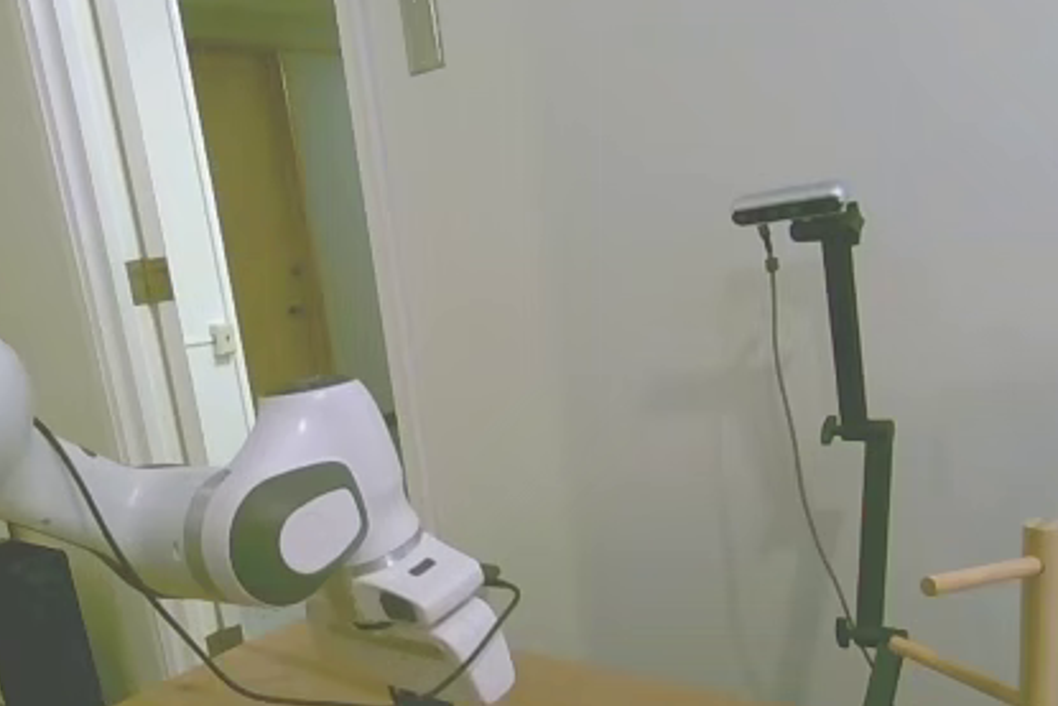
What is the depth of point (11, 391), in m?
0.50
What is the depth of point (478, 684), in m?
0.71
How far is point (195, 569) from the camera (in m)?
0.65
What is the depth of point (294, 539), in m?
0.64
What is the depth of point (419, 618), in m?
0.70
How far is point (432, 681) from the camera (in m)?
0.75
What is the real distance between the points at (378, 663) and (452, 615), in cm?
11.3
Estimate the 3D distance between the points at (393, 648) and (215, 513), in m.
0.20
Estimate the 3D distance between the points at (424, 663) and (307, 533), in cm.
16.2
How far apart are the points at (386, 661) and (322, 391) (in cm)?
22.9
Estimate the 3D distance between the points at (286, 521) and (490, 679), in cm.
19.5
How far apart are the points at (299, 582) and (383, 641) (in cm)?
15.3
